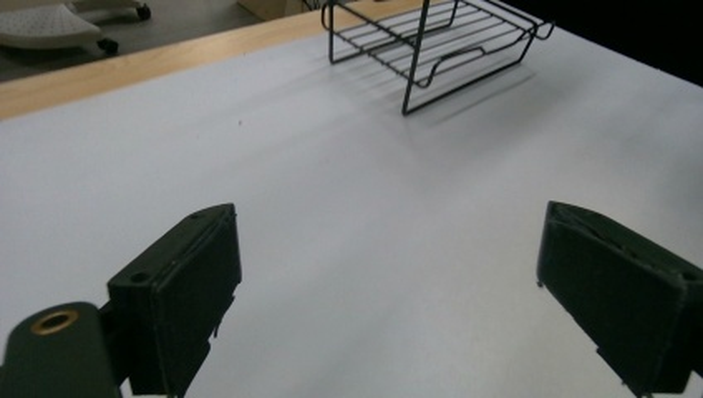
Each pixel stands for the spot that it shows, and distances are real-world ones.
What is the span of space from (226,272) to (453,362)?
14.2 cm

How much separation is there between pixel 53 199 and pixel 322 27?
13.88 inches

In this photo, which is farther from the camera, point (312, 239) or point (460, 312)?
point (312, 239)

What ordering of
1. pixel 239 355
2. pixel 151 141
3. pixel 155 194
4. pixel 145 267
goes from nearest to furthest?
pixel 145 267 < pixel 239 355 < pixel 155 194 < pixel 151 141

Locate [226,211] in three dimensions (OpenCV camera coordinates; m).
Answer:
(-0.030, 0.003, 0.087)

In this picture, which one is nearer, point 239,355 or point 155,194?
point 239,355

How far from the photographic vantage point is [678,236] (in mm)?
253

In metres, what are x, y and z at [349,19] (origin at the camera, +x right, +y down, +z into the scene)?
(-0.004, -0.234, 0.466)

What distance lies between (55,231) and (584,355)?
0.31 meters

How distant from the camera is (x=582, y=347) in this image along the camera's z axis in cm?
19.3

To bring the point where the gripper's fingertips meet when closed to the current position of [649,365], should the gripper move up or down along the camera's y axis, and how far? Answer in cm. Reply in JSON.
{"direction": "down", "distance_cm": 2.3}

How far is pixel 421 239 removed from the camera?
9.14 inches

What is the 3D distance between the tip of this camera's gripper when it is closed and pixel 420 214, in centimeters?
13.7

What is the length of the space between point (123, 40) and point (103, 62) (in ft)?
4.88

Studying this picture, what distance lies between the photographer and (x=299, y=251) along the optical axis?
21.8 cm

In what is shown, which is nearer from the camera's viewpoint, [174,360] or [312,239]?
[174,360]

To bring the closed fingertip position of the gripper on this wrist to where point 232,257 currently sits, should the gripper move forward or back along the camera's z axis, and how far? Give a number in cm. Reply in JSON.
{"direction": "back", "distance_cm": 2.6}

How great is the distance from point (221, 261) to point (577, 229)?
0.08 meters

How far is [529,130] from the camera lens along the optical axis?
12.77 inches

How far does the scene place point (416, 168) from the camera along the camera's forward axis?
27.6cm

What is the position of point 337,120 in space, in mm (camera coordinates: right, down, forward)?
(-12, -67, 307)

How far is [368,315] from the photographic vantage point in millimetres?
194

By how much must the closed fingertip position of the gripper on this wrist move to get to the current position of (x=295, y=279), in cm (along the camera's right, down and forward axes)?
(-4.2, 3.8, 9.2)

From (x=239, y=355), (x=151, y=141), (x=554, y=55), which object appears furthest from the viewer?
(x=554, y=55)

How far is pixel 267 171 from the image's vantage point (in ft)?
0.85

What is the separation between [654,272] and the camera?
0.06 meters

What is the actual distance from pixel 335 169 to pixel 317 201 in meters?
0.03
